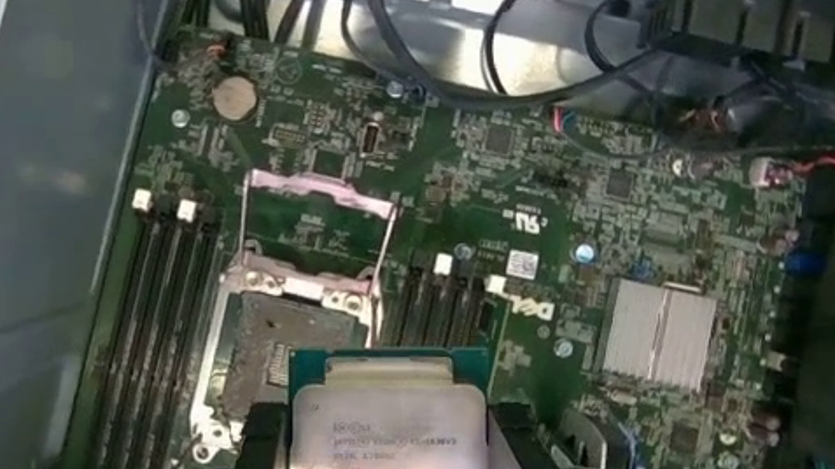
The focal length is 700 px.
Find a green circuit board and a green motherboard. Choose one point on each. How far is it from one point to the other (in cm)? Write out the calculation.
Green circuit board: at (491, 188), depth ≈ 31.9 cm
Green motherboard: at (611, 273), depth ≈ 31.5 cm
Gap across the image ≈ 6.7 cm
Depth gap = 31.9 − 31.5 = 0.4 cm
Distance = √(gap across the image² + depth gap²) = √(6.7² + 0.4²) = 6.7 cm
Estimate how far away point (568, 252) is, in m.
0.316
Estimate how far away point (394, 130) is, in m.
0.321
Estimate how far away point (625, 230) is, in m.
0.317
